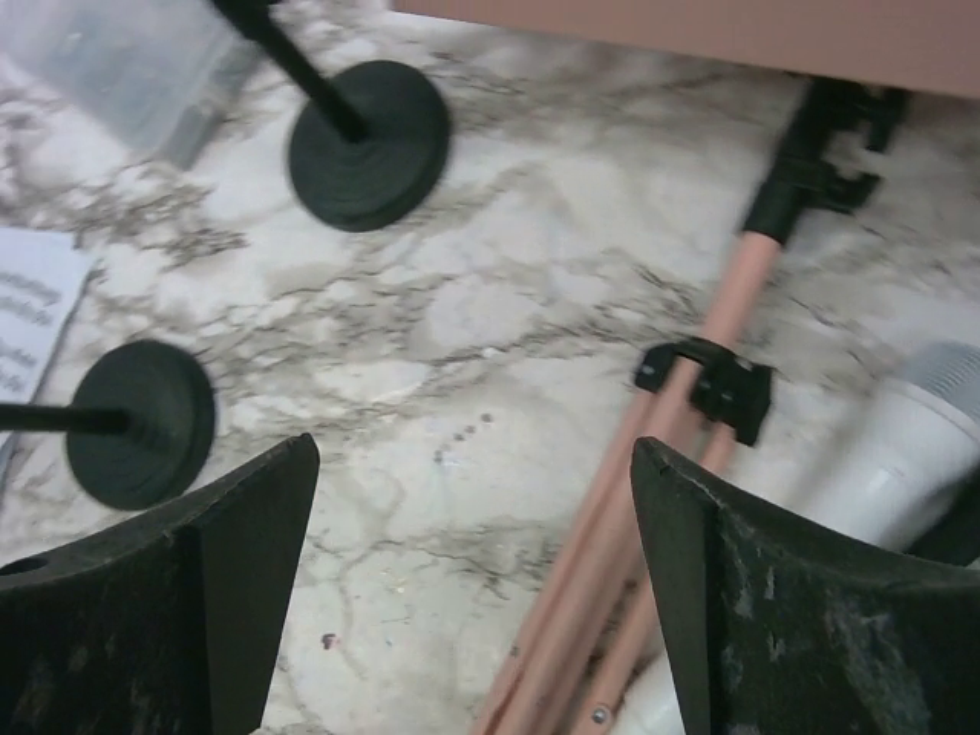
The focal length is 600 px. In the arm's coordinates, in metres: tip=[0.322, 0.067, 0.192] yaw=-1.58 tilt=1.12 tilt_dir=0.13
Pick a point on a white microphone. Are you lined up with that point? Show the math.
White microphone: pixel (890, 489)
Where the gripper would land if lowered straight down: (580, 482)
Offset right in the picture ≈ 0.132 m
Offset up in the picture ≈ -0.009 m
Picture right, in the arm's axes = (cos(yaw), sin(yaw)) = (cos(-1.58), sin(-1.58)) = (-0.009, -1.000)
Picture up, in the arm's axes = (-sin(yaw), cos(yaw)) = (1.000, -0.009)
Move = offset right × picture right + offset up × picture up = 0.132 × (-0.009, -1.000) + (-0.009) × (1.000, -0.009) = (-0.010, -0.132) m
Goal = tip + move = (0.322, 0.067) + (-0.010, -0.132) = (0.312, -0.065) m
Length of the move = √((-0.010)² + (-0.132)²) = 0.132 m
Lined up (within 0.02 m)? 0.132 ≥ 0.02, so no
